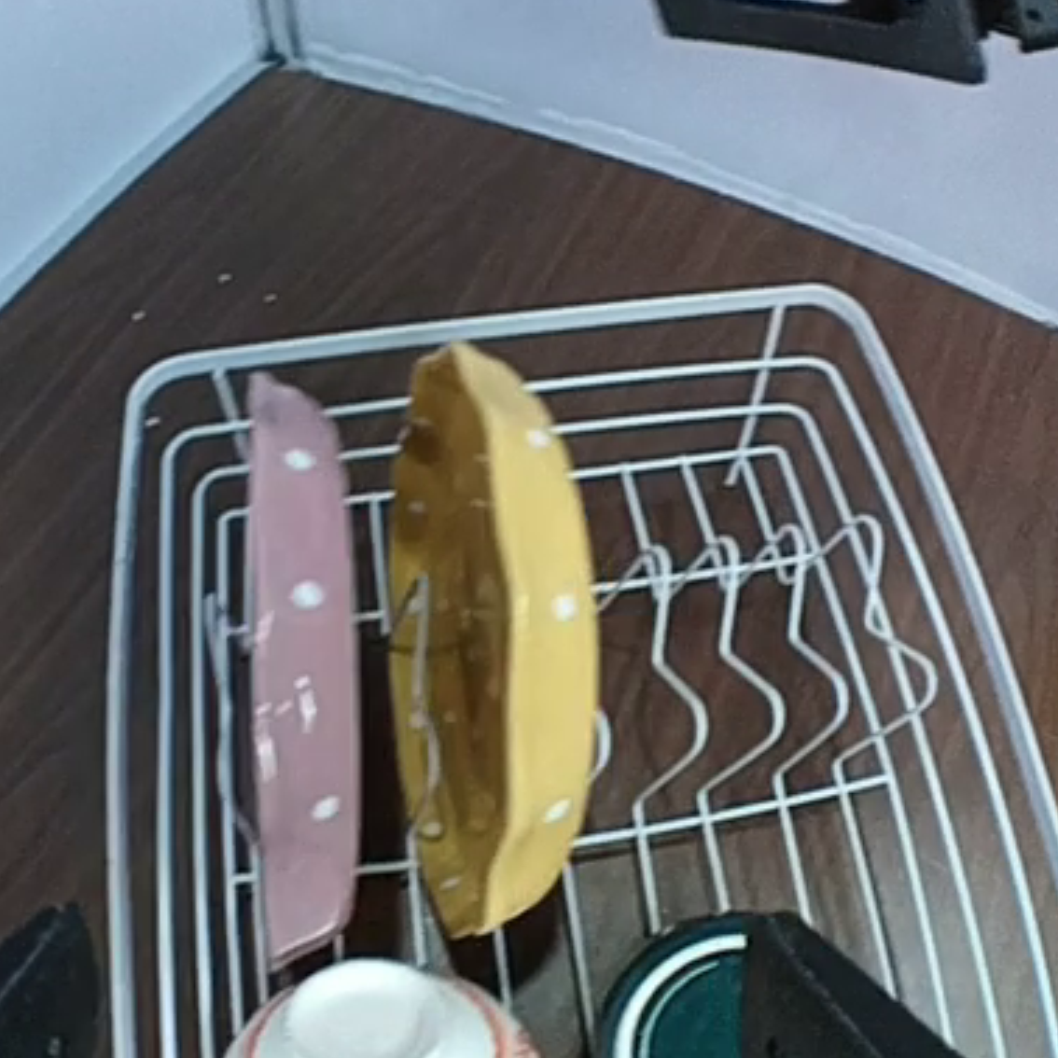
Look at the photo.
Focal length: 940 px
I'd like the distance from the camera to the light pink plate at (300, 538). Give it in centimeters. It's 23.1 cm away.
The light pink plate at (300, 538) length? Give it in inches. I'd say 6.3 in.
